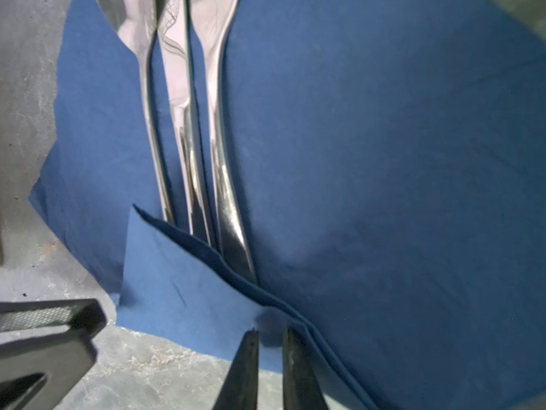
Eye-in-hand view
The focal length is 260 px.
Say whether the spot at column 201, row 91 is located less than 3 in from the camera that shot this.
No.
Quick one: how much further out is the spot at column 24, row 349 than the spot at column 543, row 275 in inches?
1.4 in.
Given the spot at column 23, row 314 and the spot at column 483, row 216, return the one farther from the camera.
The spot at column 23, row 314.
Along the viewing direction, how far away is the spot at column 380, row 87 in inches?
2.7 in.
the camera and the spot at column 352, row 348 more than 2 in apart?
Yes.
